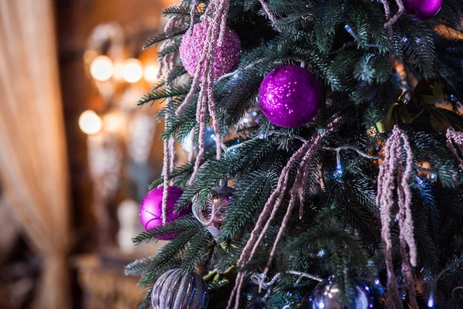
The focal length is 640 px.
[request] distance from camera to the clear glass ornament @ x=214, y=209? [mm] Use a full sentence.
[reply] Looking through the camera, the clear glass ornament @ x=214, y=209 is about 843 mm away.
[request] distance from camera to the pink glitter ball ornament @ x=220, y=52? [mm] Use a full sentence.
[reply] Looking through the camera, the pink glitter ball ornament @ x=220, y=52 is about 848 mm away.
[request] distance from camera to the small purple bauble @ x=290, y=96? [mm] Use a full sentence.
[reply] Looking through the camera, the small purple bauble @ x=290, y=96 is about 777 mm away.
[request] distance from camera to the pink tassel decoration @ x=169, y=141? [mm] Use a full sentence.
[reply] Looking through the camera, the pink tassel decoration @ x=169, y=141 is about 892 mm away.
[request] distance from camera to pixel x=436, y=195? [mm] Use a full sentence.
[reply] Looking through the camera, pixel x=436, y=195 is about 850 mm away.
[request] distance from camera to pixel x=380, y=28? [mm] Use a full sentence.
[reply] Looking through the camera, pixel x=380, y=28 is about 772 mm away.
